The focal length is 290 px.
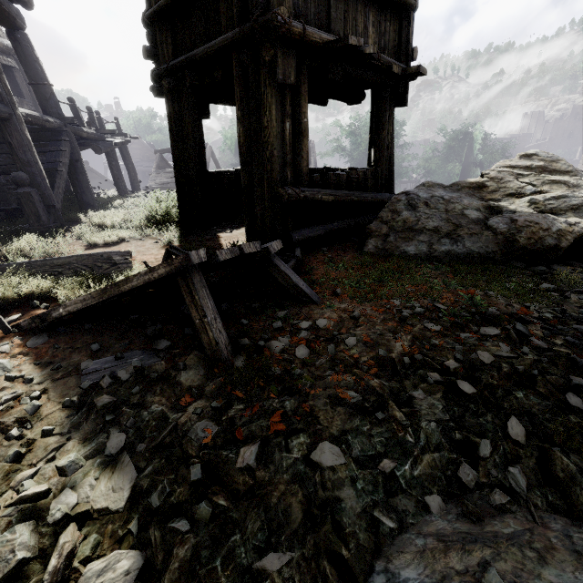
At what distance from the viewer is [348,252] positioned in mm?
4695

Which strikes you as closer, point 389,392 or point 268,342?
point 389,392

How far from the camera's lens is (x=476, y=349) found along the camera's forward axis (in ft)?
7.64

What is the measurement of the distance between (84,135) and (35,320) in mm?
9020

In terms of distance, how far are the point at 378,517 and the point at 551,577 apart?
0.69 meters

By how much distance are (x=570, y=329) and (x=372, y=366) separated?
6.11 feet

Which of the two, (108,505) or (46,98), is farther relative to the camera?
(46,98)

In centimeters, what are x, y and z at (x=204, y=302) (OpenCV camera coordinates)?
(-65, 9, 218)

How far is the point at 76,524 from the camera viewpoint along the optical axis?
58.4 inches

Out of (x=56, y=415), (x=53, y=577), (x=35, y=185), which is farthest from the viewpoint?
(x=35, y=185)

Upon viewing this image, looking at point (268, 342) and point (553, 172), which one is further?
point (553, 172)

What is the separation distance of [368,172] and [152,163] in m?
44.6

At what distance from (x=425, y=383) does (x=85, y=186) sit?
9.98 m

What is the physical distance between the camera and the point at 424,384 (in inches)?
79.8

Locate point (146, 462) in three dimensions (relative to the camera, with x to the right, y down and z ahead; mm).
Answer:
(-839, 986, 1683)

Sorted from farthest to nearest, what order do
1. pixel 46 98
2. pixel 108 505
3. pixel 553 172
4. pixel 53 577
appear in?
pixel 46 98, pixel 553 172, pixel 108 505, pixel 53 577

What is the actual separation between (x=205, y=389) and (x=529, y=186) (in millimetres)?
5783

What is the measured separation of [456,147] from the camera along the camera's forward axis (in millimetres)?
32062

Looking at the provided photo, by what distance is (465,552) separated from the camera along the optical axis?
50.9 inches

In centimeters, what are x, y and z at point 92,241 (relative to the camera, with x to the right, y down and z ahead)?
(-373, -93, 546)

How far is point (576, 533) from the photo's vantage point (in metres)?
1.34

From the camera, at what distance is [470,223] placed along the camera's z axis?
437 cm

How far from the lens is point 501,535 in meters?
1.34
